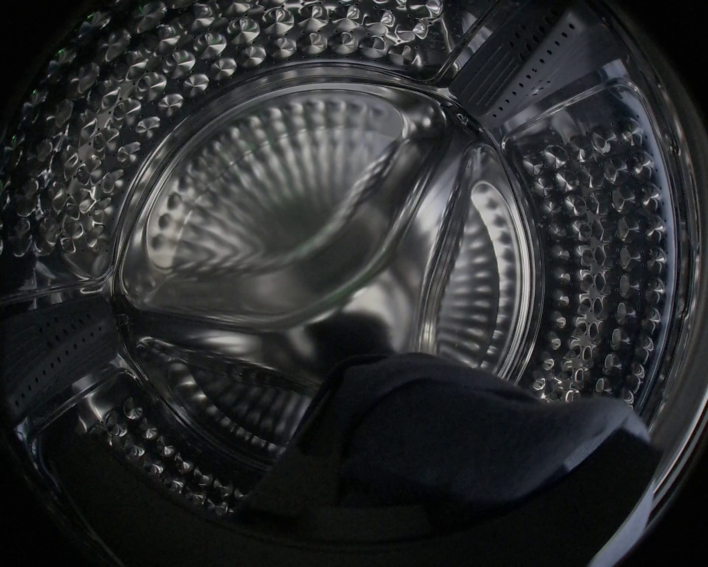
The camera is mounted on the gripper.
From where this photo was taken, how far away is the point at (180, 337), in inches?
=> 5
